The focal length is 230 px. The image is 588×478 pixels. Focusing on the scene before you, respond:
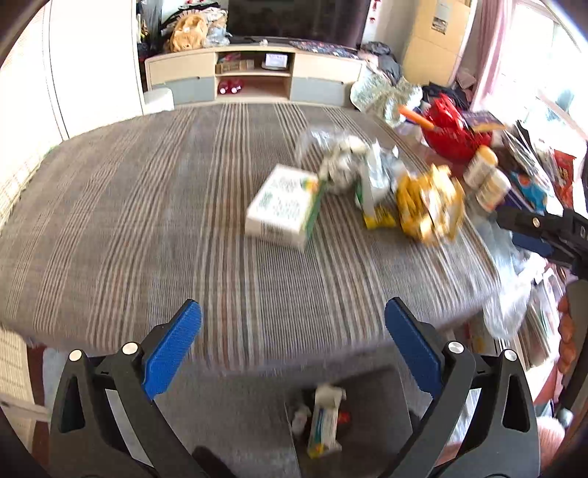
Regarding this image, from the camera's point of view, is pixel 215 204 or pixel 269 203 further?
pixel 215 204

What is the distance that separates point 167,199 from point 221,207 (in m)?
0.08

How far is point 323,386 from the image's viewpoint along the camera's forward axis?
39.2 centimetres

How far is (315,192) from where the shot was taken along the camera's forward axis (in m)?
0.26

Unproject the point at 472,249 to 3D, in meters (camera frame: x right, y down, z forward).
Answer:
(0.276, 0.019, 0.271)

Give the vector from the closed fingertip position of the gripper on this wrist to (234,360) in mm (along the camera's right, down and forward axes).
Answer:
(-50, 68, 32)

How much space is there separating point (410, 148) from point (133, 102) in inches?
46.42

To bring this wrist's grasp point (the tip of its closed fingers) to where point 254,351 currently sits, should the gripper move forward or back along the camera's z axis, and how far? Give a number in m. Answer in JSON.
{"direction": "forward", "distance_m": 0.037}

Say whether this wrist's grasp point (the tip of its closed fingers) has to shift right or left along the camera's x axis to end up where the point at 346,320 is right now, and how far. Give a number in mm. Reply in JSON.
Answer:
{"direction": "right", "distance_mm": 48}

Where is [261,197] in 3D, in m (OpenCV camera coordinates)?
(-0.036, -0.043, 0.240)

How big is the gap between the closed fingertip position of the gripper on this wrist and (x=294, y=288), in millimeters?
78

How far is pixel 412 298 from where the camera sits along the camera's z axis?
8.42 inches

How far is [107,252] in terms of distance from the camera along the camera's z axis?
196mm

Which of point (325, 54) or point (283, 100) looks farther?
point (283, 100)

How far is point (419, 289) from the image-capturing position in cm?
22.1

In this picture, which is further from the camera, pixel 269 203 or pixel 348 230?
pixel 348 230

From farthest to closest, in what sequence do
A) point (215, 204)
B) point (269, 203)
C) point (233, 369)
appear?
point (215, 204), point (269, 203), point (233, 369)

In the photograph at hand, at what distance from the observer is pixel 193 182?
278 mm

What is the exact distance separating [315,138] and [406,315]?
25.5cm

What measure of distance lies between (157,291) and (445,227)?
310 mm

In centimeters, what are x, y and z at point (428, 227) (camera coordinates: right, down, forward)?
(14.7, -1.1, 21.7)

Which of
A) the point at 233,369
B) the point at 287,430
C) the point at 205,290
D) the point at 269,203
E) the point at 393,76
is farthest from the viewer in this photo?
the point at 393,76

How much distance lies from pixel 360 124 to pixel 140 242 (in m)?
0.50

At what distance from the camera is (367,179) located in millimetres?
231

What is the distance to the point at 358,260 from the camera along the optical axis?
23.6cm

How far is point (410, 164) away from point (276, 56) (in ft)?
4.25

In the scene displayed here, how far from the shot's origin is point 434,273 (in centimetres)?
23.6
